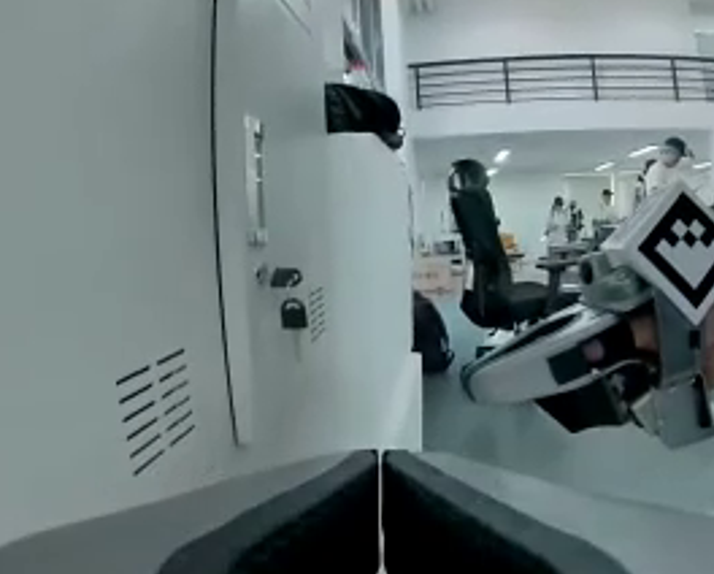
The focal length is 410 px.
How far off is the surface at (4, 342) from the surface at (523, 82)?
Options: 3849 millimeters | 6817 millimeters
6817 millimeters

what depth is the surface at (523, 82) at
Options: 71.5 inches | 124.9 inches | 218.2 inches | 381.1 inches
218.2 inches

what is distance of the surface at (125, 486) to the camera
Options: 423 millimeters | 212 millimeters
212 millimeters

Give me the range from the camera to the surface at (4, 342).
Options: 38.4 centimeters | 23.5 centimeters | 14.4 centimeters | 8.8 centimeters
14.4 centimeters

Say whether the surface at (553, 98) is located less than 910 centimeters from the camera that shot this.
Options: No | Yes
Yes

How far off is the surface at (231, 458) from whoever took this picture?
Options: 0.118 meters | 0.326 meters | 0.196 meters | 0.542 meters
0.326 meters

